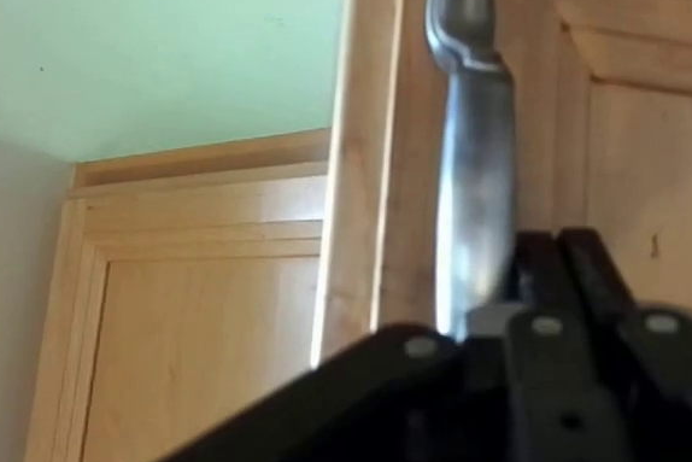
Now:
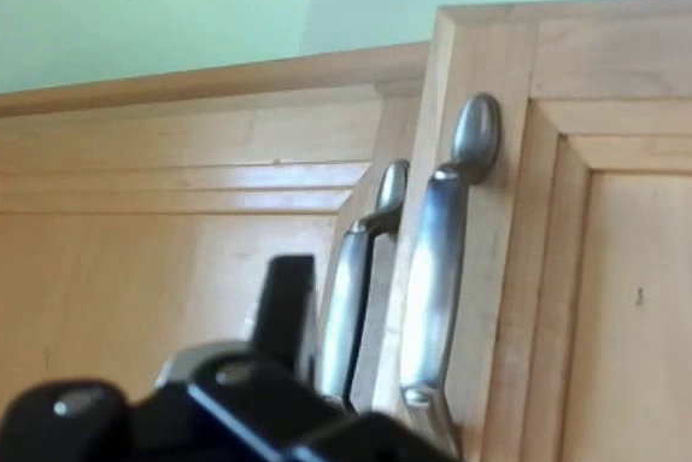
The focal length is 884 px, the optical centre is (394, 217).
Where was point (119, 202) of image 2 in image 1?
[213, 250]
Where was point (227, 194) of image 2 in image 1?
[296, 242]
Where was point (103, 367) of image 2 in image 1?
[217, 379]
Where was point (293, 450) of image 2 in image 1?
on the gripper
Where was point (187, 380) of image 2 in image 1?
on the gripper
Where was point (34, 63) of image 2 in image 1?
[119, 126]
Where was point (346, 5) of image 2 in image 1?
hidden
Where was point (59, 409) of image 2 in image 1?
on the gripper
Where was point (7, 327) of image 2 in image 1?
[136, 351]
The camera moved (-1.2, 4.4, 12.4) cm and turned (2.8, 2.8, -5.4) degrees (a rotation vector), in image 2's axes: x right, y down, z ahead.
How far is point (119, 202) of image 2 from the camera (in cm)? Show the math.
Same point in image 1: (213, 250)
Lens distortion: small
Without the rotation = (213, 250) rotated by (-2.8, -2.8, 5.4) degrees = (163, 274)
Disparity in y = 274 - 202 = 72 px
Pixels from centre = 274 - 217 = 57 px
Depth = (focal length * move down - pixels from centre * move ahead) / disparity = (884 * 4.4 - 57 * 12.4) / 72 = (3889.6 - 706.8) / 72 = 3182.8 / 72 = 44.2 cm
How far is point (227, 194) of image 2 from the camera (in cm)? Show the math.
Same point in image 1: (296, 242)
Lens distortion: small
Without the rotation = (296, 242) rotated by (-2.8, -2.8, 5.4) degrees = (248, 274)
Disparity in y = 274 - 194 = 80 px
Pixels from centre = 274 - 217 = 57 px
Depth = (focal length * move down - pixels from centre * move ahead) / disparity = (884 * 4.4 - 57 * 12.4) / 80 = (3889.6 - 706.8) / 80 = 3182.8 / 80 = 39.8 cm
